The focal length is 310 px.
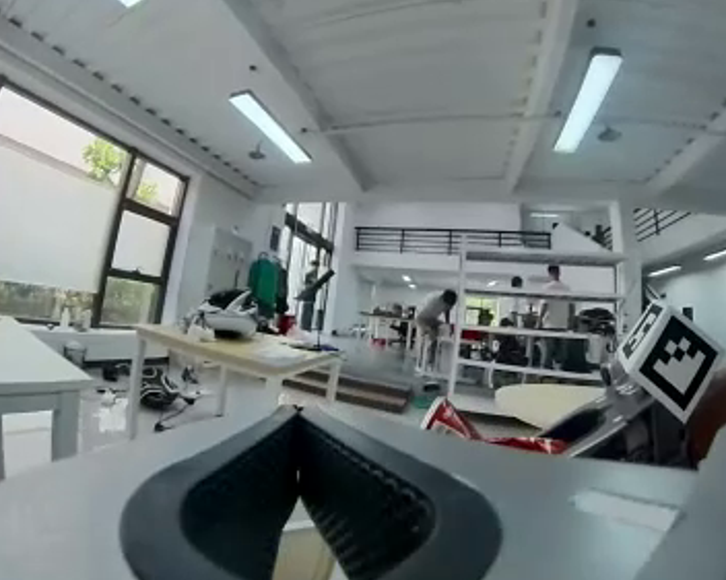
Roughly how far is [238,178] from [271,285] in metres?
1.736

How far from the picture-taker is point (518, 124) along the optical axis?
2.588 meters

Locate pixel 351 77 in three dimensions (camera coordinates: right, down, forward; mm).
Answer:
(-24, -1667, 2144)

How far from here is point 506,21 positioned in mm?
1514

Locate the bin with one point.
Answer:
[306,564]

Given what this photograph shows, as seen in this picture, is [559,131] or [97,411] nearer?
[97,411]

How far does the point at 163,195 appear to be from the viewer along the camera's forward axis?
126.85 inches

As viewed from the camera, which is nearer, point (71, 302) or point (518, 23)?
point (518, 23)

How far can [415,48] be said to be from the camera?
182.2 cm

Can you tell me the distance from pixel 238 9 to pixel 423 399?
3.996 meters

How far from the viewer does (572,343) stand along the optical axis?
326.3 centimetres

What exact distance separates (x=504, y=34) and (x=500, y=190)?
2264 millimetres

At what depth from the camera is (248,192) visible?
435.0 cm

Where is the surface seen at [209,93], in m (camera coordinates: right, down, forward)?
(-1.352, -1.813, 2.279)

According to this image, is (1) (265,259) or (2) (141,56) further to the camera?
(1) (265,259)

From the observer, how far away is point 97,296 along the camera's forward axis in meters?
2.532

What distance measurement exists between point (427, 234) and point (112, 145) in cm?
539.5

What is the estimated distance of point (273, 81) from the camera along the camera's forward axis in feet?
7.059
